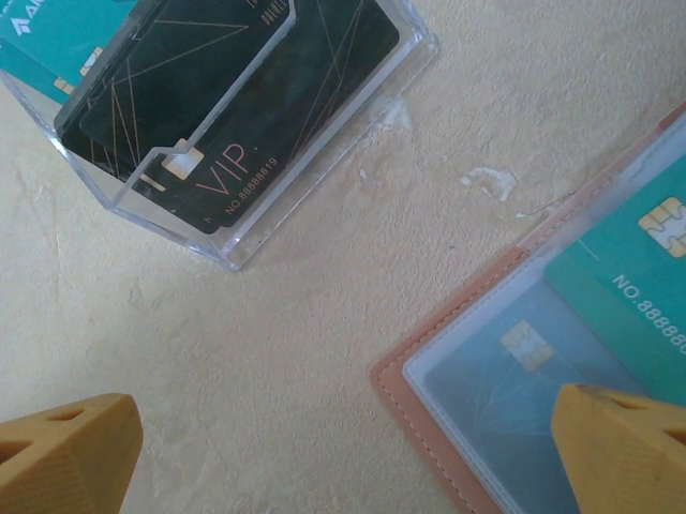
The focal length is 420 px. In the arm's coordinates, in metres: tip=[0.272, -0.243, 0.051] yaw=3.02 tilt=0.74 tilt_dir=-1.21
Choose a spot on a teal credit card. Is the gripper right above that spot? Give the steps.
Teal credit card: at (620, 275)
Spot straight below the gripper: (387, 388)
Error right in the image: about 0.060 m
Error up in the image: about 0.030 m
Image right, in the arm's axes = (cos(yaw), sin(yaw)) = (cos(3.02), sin(3.02)) = (-0.993, 0.121)
Image up, in the arm's axes = (-sin(yaw), cos(yaw)) = (-0.121, -0.993)
Move = error right * image right + error up * image up = 0.060 * (-0.993, 0.121) + 0.030 * (-0.121, -0.993) = (-0.063, -0.023) m
Goal = tip + move = (0.272, -0.243) + (-0.063, -0.023) = (0.209, -0.266) m
Length of the move = sqrt((-0.063)^2 + (-0.023)^2) = 0.067 m
Lined up (within 0.02 m)? 0.067 >= 0.02, so no
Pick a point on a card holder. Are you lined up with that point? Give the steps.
Card holder: at (470, 384)
Spot straight below the gripper: (387, 388)
Error right in the image: about 0.024 m
Error up in the image: about 0.003 m
Image right, in the arm's axes = (cos(yaw), sin(yaw)) = (cos(3.02), sin(3.02)) = (-0.993, 0.121)
Image up, in the arm's axes = (-sin(yaw), cos(yaw)) = (-0.121, -0.993)
Move = error right * image right + error up * image up = 0.024 * (-0.993, 0.121) + 0.003 * (-0.121, -0.993) = (-0.024, 0.000) m
Goal = tip + move = (0.272, -0.243) + (-0.024, 0.000) = (0.248, -0.243) m
Length of the move = sqrt((-0.024)^2 + 0.000^2) = 0.024 m
Lined up (within 0.02 m)? 0.024 >= 0.02, so no
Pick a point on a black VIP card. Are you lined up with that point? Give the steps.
Black VIP card: at (337, 43)
Spot straight below the gripper: (387, 388)
Error right in the image: about -0.006 m
Error up in the image: about 0.100 m
Image right, in the arm's axes = (cos(yaw), sin(yaw)) = (cos(3.02), sin(3.02)) = (-0.993, 0.121)
Image up, in the arm's axes = (-sin(yaw), cos(yaw)) = (-0.121, -0.993)
Move = error right * image right + error up * image up = -0.006 * (-0.993, 0.121) + 0.100 * (-0.121, -0.993) = (-0.006, -0.100) m
Goal = tip + move = (0.272, -0.243) + (-0.006, -0.100) = (0.266, -0.343) m
Length of the move = sqrt((-0.006)^2 + (-0.100)^2) = 0.100 m
Lined up (within 0.02 m)? 0.100 >= 0.02, so no
